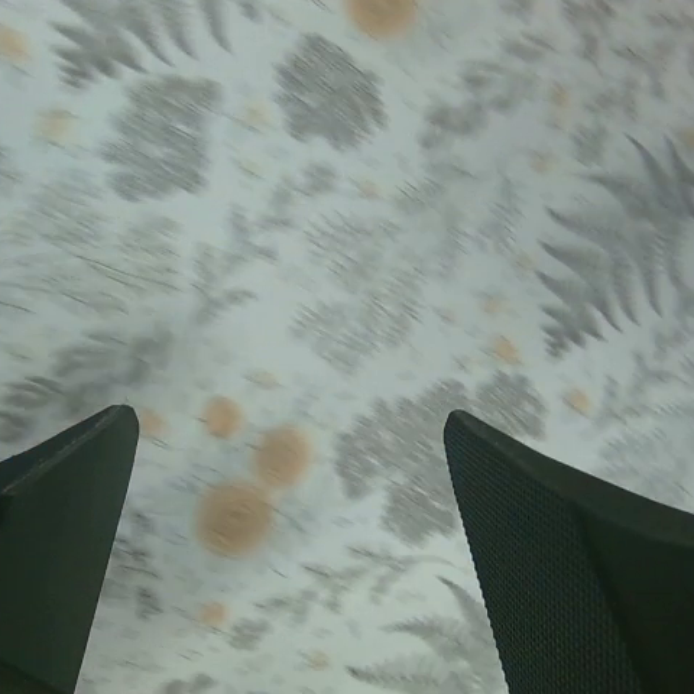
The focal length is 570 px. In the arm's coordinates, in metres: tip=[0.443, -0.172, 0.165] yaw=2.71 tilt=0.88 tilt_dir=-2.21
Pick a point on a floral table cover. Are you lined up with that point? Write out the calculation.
Floral table cover: at (294, 227)
Going straight down, the gripper lands at: (220, 381)
Offset right in the image ≈ 0.039 m
Offset up in the image ≈ 0.081 m
Image right, in the arm's axes = (cos(yaw), sin(yaw)) = (cos(2.71), sin(2.71)) = (-0.908, 0.418)
Image up, in the arm's axes = (-sin(yaw), cos(yaw)) = (-0.418, -0.908)
Move = offset right · image right + offset up · image up = 0.039 · (-0.908, 0.418) + 0.081 · (-0.418, -0.908) = (-0.069, -0.057) m
New position = tip + move = (0.443, -0.172) + (-0.069, -0.057) = (0.374, -0.229) m
Length of the move = √((-0.069)² + (-0.057)²) = 0.089 m
Lined up (within 0.02 m)? 0.089 ≥ 0.02, so no
